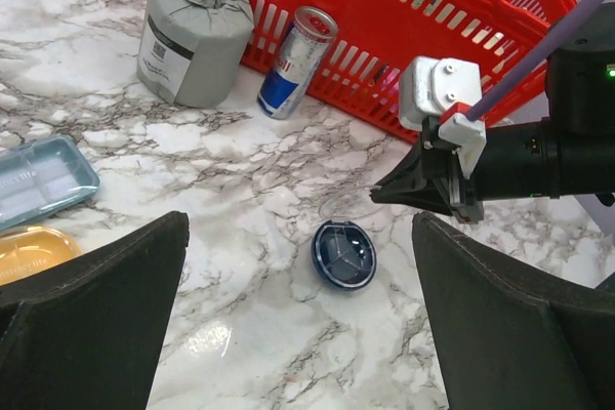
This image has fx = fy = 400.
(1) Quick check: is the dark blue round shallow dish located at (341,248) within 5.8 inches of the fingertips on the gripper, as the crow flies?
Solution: no
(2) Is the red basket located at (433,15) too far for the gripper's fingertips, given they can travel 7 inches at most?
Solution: yes
